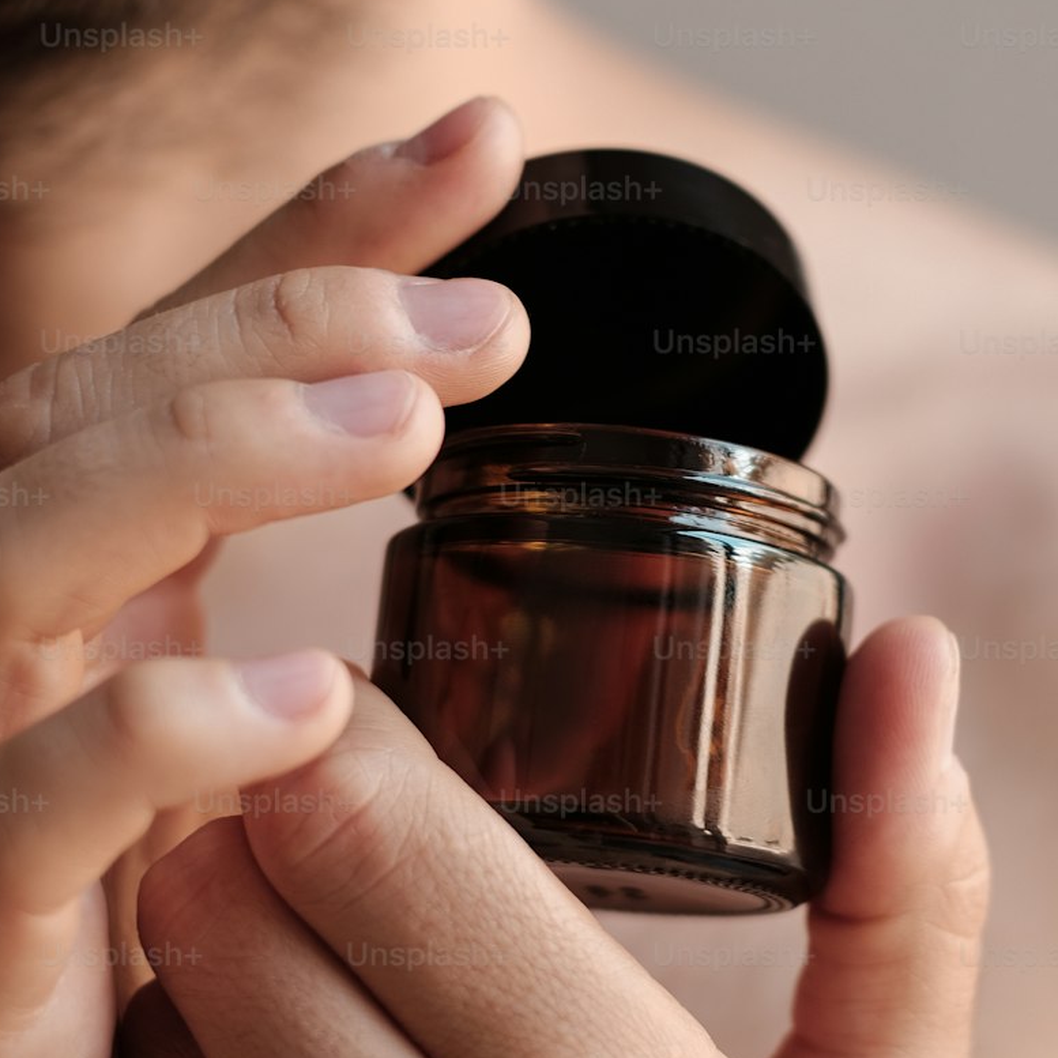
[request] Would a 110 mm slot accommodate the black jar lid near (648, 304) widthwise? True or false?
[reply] true
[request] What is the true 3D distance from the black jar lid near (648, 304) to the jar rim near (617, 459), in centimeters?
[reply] Estimated: 4.6 cm.
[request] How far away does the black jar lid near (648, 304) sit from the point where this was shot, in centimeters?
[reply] Estimated at 30.5 cm.
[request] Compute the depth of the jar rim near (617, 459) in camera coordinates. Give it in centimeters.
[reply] It's about 26.6 cm away.
